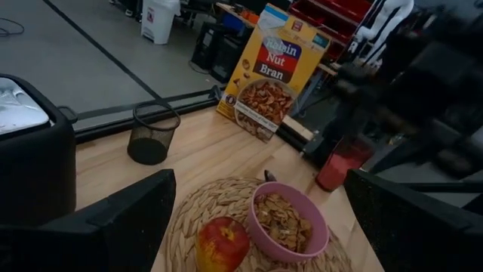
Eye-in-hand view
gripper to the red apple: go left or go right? Left.
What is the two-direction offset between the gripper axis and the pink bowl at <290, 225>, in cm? 7.4 cm to the right, 24.0 cm down.
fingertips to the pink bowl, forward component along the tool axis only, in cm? 26.0 cm.
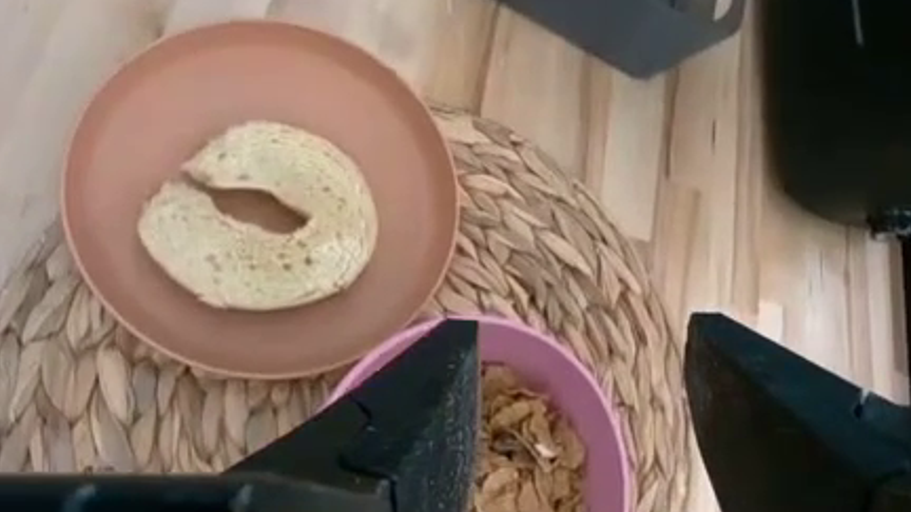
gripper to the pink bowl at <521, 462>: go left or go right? Left.
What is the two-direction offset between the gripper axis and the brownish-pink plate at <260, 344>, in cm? 14.0 cm to the left, 12.0 cm down.
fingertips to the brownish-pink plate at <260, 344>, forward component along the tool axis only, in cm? 19.4 cm.
